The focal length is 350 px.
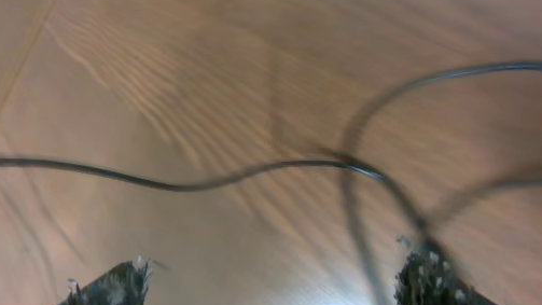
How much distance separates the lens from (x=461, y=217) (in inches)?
9.00

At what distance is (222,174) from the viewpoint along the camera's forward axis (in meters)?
0.336

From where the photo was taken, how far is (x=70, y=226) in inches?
17.38

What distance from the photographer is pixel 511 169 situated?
0.727 feet

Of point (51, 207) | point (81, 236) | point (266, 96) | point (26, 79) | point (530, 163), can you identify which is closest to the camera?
point (530, 163)

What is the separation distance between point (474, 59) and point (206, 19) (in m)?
0.277

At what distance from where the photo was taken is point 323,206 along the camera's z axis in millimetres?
277

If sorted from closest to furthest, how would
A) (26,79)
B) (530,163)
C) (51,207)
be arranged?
(530,163) → (51,207) → (26,79)

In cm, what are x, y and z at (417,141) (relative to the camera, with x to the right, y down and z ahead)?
(10.5, -0.7, 25.4)

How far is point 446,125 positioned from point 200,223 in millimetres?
227

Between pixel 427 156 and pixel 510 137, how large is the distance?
50 mm

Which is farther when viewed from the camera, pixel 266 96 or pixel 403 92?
pixel 266 96

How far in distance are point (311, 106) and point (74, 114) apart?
374 millimetres

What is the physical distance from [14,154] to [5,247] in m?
0.153

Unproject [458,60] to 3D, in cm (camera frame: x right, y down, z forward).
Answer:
(13.3, -6.5, 25.4)

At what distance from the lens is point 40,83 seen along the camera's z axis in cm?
57.6

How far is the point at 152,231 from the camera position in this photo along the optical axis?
365mm

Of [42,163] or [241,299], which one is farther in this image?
[42,163]

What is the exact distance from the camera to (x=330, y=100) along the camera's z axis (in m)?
0.297

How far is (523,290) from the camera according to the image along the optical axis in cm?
20.4

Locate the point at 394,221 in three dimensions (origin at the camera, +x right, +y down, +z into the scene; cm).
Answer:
(8.8, 4.9, 24.8)

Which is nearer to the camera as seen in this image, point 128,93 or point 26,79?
point 128,93

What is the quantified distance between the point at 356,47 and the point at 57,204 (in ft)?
1.424
